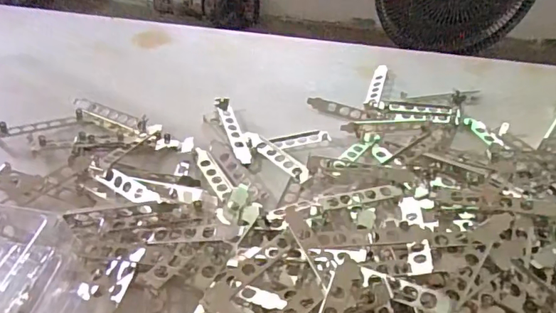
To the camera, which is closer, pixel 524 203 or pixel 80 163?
pixel 524 203

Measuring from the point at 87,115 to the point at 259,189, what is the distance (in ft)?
0.897

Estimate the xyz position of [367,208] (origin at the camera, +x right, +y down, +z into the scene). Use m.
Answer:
(0.098, 0.057, 0.518)

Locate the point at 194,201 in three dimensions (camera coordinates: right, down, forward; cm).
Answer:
(-8.5, 4.6, 47.6)

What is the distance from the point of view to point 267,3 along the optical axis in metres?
2.771

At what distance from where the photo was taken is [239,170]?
0.551 meters

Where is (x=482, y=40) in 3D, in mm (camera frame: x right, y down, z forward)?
(480, -273, 1103)

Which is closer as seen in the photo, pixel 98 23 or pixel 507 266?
pixel 507 266

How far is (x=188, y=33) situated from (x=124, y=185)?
0.414 m

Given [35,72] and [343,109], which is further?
[35,72]

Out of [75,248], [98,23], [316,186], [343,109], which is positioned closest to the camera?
[75,248]

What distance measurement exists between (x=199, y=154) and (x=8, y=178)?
21.5 cm

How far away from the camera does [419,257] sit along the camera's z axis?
41.6cm

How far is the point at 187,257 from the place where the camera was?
0.433 metres

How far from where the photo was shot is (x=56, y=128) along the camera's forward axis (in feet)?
2.025

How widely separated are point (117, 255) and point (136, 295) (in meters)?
0.052

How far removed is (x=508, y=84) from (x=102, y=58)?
646 mm

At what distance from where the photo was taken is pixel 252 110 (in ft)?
2.113

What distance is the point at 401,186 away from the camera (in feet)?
1.739

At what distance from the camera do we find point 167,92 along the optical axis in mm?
696

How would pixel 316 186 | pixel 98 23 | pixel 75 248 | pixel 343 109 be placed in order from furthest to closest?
pixel 98 23 → pixel 343 109 → pixel 316 186 → pixel 75 248

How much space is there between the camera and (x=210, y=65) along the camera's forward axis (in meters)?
0.745
